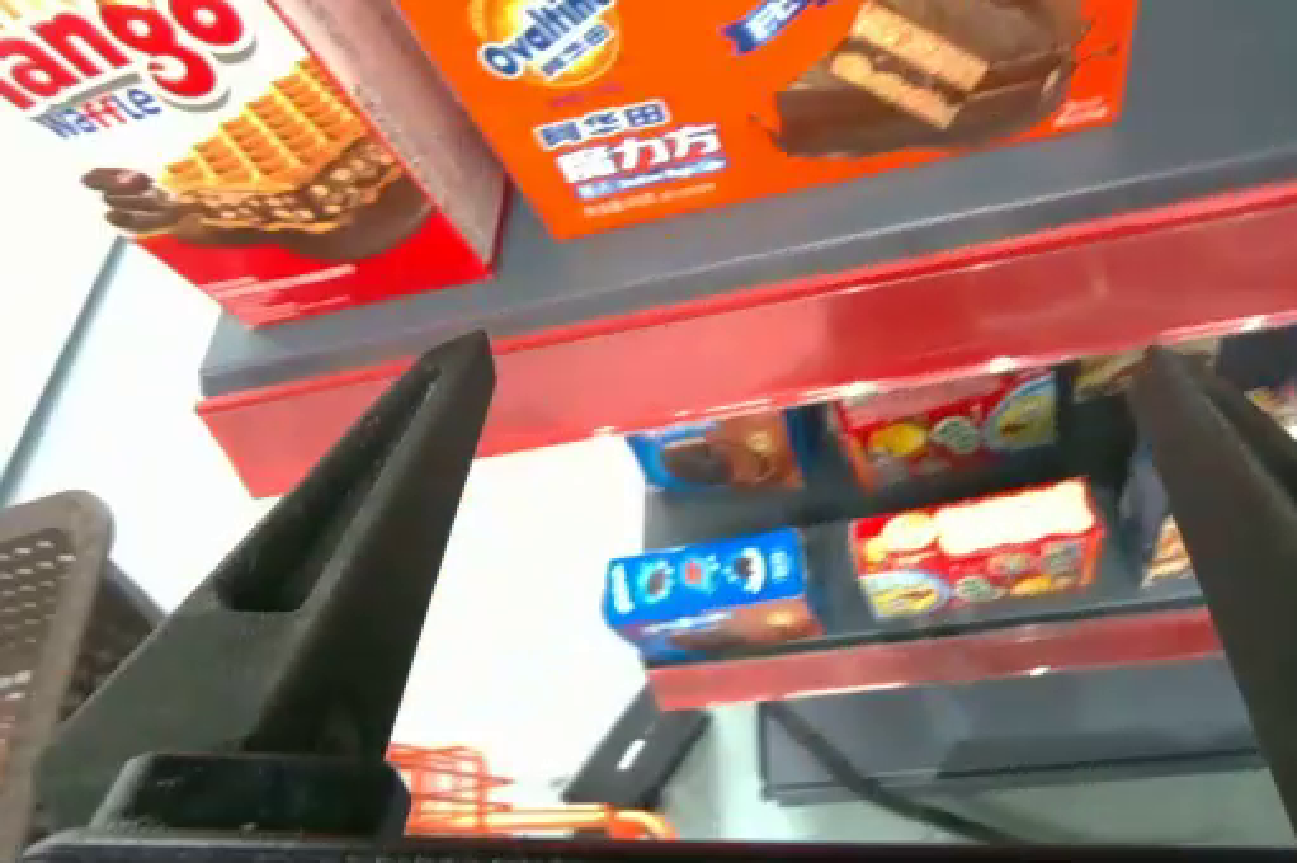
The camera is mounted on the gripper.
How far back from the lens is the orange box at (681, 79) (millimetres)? 206 mm
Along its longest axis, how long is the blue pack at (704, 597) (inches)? 5.3 in
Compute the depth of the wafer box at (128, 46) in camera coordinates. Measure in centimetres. 18.2 cm
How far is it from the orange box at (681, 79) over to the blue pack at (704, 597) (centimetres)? 37.8 cm
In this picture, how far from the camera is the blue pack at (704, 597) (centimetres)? 52.9 cm
